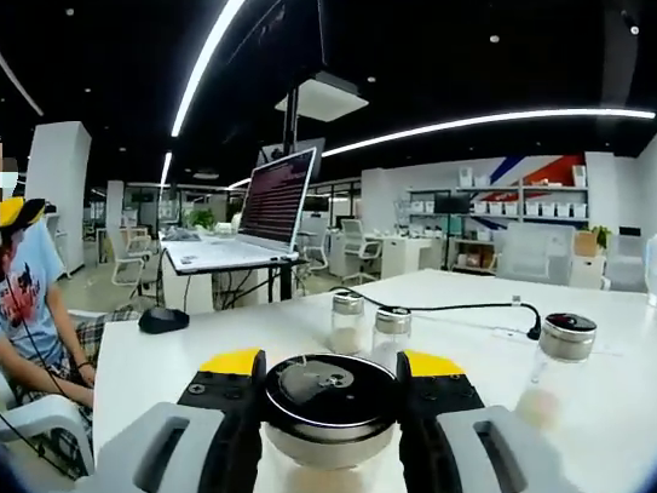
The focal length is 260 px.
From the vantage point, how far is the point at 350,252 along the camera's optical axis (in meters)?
3.78

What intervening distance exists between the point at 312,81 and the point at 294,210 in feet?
8.65

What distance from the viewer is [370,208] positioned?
5.59m

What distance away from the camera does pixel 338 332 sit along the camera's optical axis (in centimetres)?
35.6

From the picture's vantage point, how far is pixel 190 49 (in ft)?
5.96

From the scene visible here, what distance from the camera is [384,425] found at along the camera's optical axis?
73 millimetres

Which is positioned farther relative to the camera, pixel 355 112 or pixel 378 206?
pixel 378 206

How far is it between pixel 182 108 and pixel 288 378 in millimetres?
3953

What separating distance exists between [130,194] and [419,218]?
6.22m

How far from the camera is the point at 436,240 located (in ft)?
12.98

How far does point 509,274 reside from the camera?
1159mm

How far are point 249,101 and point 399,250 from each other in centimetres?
295.6

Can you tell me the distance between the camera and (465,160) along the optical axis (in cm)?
470.6

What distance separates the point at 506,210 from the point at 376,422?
208.49 inches

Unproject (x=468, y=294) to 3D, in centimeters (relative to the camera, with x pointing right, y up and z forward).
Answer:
(41.1, -14.6, 65.7)

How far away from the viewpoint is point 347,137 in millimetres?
4455

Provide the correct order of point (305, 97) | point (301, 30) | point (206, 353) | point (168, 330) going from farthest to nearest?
point (305, 97)
point (301, 30)
point (168, 330)
point (206, 353)

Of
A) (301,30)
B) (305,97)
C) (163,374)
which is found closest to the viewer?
(163,374)

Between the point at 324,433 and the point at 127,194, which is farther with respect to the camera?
the point at 127,194

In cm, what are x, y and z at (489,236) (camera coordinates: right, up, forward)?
(319.0, 16.1, 432.1)

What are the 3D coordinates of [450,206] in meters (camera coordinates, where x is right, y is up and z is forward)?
(1.894, 0.607, 3.588)

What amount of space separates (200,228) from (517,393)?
3.04m

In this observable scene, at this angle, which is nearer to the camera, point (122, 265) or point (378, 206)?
point (122, 265)
